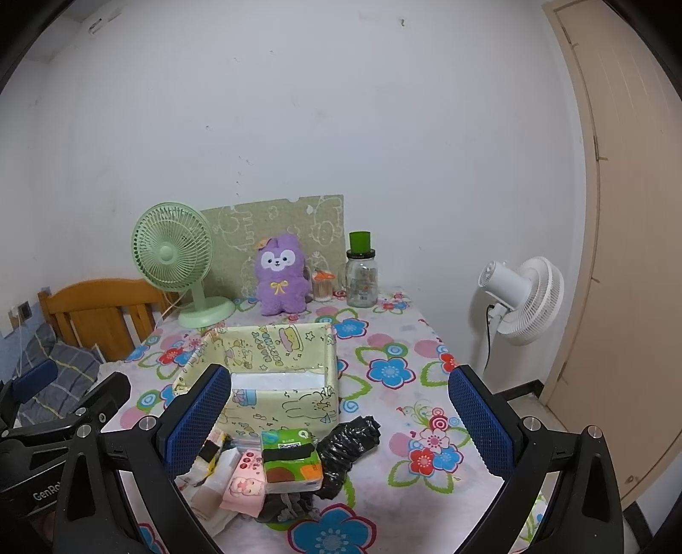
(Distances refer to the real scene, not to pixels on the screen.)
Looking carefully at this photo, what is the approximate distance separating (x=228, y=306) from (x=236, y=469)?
0.521 meters

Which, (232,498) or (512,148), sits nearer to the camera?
(232,498)

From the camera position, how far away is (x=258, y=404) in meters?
0.253

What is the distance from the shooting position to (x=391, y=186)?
0.693 meters

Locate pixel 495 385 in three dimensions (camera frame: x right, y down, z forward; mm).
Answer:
(757, 448, 1044)

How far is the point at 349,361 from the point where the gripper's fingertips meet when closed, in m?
0.335

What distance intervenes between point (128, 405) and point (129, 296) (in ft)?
1.793

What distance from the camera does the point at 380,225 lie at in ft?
2.397

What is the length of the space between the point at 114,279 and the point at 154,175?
1.298 ft

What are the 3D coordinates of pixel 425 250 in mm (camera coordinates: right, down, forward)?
(265, -126, 766)

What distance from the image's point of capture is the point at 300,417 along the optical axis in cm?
26.2

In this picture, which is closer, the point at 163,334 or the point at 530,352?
the point at 163,334

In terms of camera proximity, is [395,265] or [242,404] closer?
[242,404]

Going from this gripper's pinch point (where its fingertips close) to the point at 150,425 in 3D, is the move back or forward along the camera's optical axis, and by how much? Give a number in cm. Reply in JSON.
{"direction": "back", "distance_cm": 7.0}

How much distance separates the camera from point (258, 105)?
0.576 metres

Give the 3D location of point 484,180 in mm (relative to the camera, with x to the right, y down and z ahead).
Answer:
(467, -357, 697)

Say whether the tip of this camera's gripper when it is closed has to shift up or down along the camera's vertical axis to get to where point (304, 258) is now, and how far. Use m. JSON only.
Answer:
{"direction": "up", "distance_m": 0.126}

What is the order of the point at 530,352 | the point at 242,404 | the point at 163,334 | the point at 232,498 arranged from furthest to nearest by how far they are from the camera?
1. the point at 530,352
2. the point at 163,334
3. the point at 242,404
4. the point at 232,498

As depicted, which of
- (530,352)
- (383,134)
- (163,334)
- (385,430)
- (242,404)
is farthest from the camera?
(530,352)

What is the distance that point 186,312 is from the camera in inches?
25.09

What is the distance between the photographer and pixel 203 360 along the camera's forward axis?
32.9 centimetres

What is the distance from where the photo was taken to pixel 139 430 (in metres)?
0.055

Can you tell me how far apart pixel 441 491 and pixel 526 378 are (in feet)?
4.053

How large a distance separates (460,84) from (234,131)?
71.7 cm

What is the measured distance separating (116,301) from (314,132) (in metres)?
0.883

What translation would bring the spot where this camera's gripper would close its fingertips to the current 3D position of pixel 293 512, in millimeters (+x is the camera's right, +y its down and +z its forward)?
(-44, 170, 50)

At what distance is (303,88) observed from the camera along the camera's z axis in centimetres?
56.9
